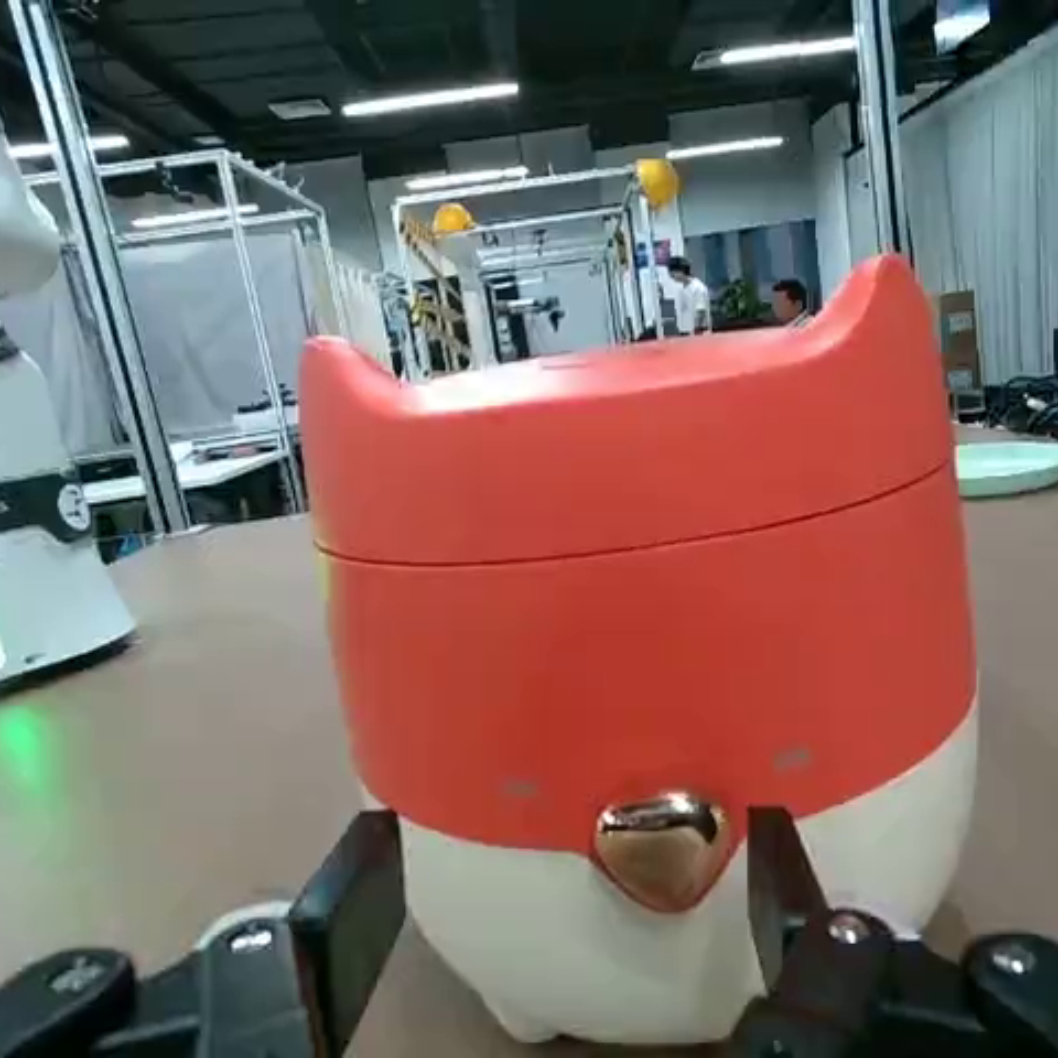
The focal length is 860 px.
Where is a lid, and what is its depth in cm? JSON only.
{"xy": [635, 452], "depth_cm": 15.5}
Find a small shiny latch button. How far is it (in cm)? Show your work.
Position in the image: (662, 849)
Opposite edges: (605, 809), (718, 878)
Size in pixels = √((718 - 605)² + (878 - 809)²) = 132 px
Physical size ≈ 2.7 cm
Depth = focal length × physical size / size in pixels = 860 × 2.7 / 132 = 17.6 cm
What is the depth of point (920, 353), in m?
0.181
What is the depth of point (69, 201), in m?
1.174
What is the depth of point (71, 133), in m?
1.158
